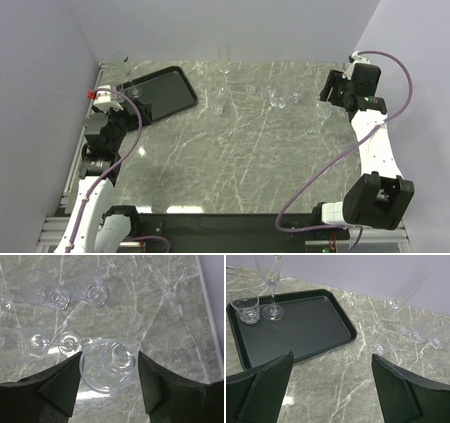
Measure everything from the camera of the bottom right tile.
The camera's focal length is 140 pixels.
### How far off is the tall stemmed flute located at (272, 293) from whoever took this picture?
I'd estimate 36.8 cm.

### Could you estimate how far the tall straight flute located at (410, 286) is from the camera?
Roughly 39.8 cm from the viewpoint.

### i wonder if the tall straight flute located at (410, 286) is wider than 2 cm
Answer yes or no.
Yes.

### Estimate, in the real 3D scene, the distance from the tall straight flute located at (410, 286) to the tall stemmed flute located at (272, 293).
About 39.1 cm apart.

